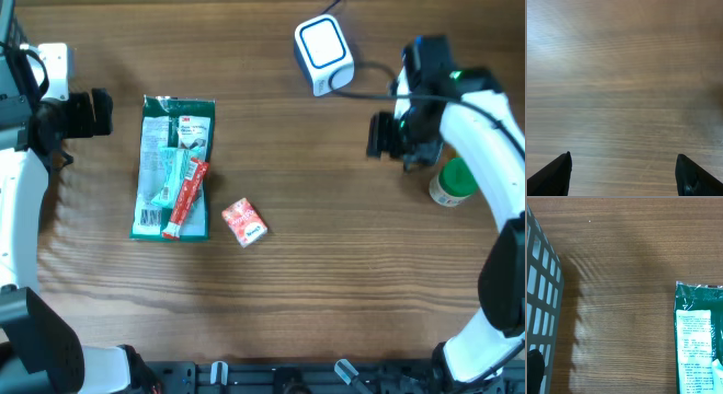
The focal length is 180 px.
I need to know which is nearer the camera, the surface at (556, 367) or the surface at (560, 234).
surface at (556, 367)
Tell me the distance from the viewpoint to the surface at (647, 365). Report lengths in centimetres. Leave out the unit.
26.0
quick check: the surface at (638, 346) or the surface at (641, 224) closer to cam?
surface at (638, 346)
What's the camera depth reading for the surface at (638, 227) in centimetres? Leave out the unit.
32.6
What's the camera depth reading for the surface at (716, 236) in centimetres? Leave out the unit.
31.1
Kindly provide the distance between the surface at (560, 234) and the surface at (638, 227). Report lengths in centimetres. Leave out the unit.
14.3
